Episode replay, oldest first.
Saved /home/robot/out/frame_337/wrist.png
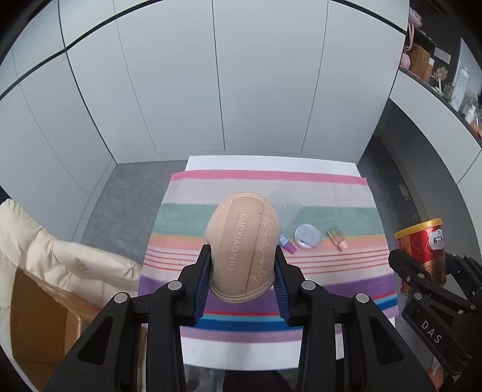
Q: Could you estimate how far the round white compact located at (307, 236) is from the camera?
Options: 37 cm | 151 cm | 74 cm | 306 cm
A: 37 cm
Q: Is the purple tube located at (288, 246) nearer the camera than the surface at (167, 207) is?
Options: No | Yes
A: Yes
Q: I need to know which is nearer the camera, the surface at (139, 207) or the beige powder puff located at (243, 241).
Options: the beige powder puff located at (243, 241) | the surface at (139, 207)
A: the beige powder puff located at (243, 241)
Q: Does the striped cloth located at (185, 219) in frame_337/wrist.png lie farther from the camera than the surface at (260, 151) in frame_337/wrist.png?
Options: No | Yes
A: No
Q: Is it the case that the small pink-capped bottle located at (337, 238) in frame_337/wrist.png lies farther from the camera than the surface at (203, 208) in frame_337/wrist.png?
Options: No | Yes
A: No
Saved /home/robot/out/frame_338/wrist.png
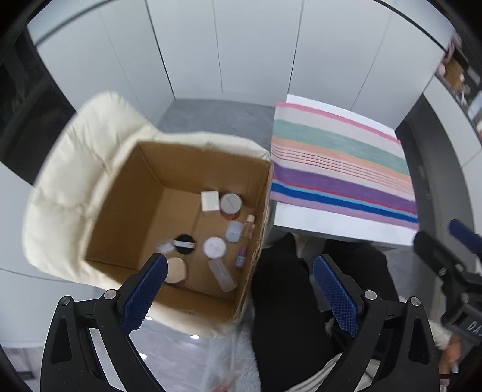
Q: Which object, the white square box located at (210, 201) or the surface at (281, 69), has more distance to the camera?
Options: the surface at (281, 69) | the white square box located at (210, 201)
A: the surface at (281, 69)
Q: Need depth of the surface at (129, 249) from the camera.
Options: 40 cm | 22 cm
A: 40 cm
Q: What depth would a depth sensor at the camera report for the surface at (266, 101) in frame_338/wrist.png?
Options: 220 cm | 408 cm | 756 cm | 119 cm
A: 119 cm
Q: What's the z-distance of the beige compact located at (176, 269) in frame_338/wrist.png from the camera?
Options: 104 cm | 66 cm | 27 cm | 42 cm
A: 42 cm
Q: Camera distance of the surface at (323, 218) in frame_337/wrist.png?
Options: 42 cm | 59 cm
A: 42 cm
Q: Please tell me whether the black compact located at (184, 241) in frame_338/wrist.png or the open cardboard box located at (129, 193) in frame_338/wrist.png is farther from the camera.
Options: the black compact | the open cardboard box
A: the black compact
